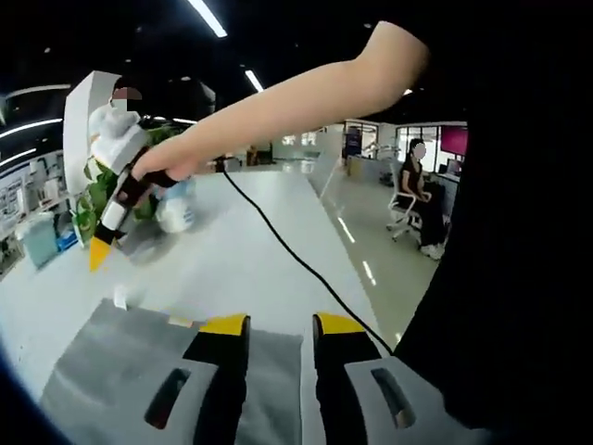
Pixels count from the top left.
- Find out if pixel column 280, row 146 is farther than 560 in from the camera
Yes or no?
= no
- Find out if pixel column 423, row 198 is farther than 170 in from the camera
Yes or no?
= no
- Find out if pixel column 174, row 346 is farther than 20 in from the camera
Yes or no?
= no
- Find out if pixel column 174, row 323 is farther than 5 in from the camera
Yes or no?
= yes
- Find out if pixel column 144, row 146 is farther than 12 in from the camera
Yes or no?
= no
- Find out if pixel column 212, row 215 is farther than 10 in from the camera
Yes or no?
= yes
